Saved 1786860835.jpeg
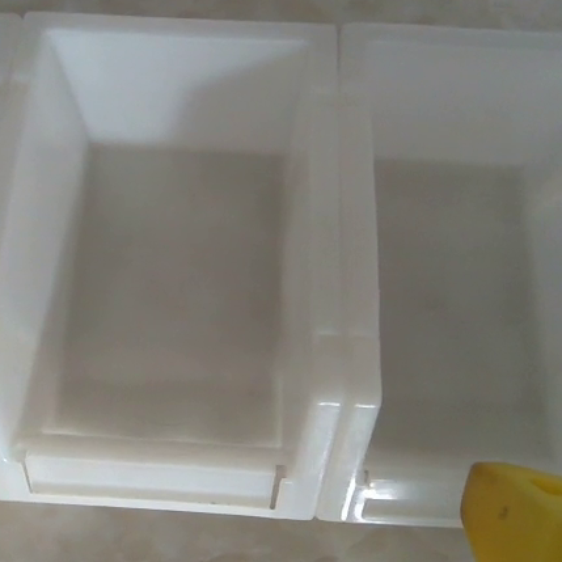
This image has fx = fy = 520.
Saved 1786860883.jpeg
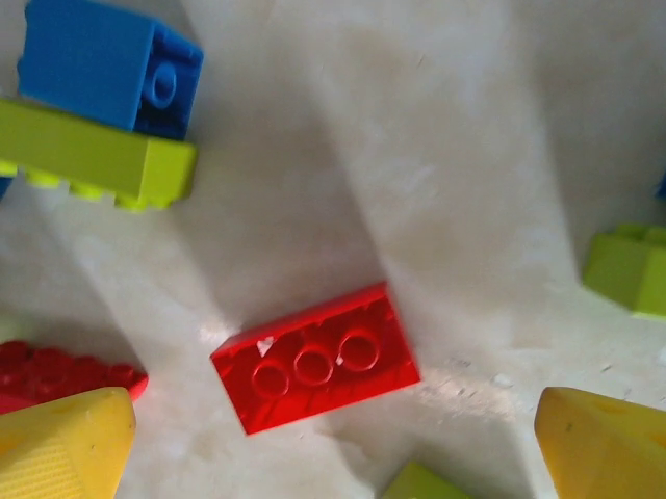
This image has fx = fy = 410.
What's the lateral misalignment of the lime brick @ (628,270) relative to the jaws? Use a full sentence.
To line the gripper up with the lime brick @ (628,270), it needs to move 83 millimeters right.
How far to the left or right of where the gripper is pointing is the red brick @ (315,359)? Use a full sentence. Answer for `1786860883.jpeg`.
Relative to the jaws, the side-to-side position of the red brick @ (315,359) is 6 millimeters left.
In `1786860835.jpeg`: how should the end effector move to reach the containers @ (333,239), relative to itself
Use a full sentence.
The three-part move needed to put the fingertips on the containers @ (333,239) is 41 millimeters right, 15 millimeters up and 92 millimeters forward.
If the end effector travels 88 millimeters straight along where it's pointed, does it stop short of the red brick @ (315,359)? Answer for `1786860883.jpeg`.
no
